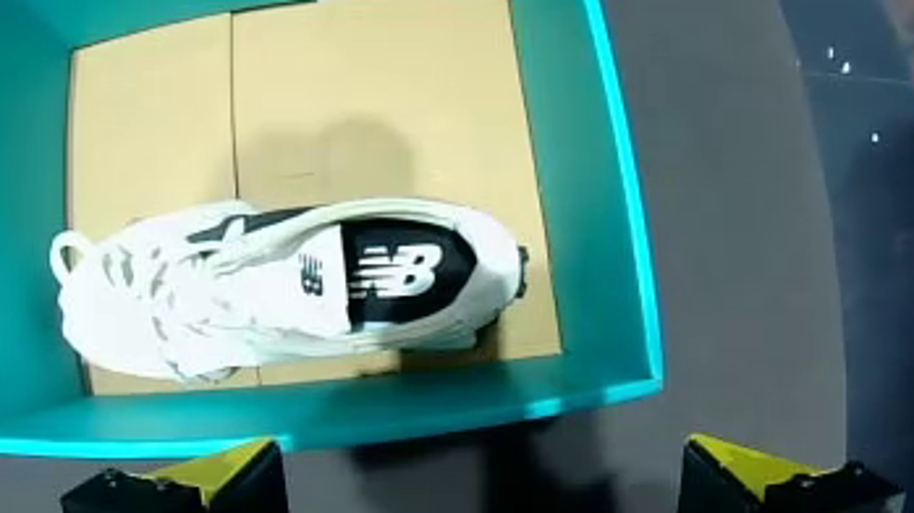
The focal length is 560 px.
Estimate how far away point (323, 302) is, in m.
0.259
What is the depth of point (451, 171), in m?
0.379
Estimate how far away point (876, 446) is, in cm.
43.8
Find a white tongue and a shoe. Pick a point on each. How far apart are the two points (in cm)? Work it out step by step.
White tongue: pixel (299, 289), depth ≈ 26.2 cm
Shoe: pixel (213, 289), depth ≈ 26.5 cm
Offset in the image plane ≈ 5.1 cm
Depth offset = 26.5 − 26.2 = 0.3 cm
Total distance = √(offset in the image plane² + depth offset²) = √(5.1² + 0.3²) = 5.1 cm
